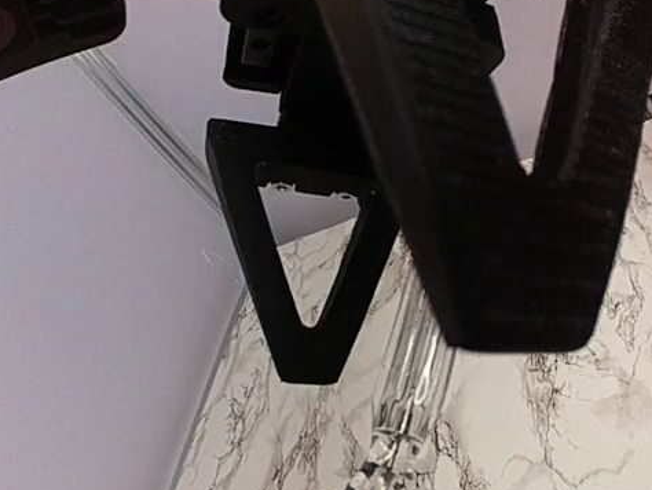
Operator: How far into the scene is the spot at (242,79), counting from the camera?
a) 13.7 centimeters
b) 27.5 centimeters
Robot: a)
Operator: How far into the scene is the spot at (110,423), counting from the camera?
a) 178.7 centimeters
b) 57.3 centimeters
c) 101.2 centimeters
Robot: b)
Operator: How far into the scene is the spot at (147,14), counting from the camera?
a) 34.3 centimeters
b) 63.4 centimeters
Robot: b)
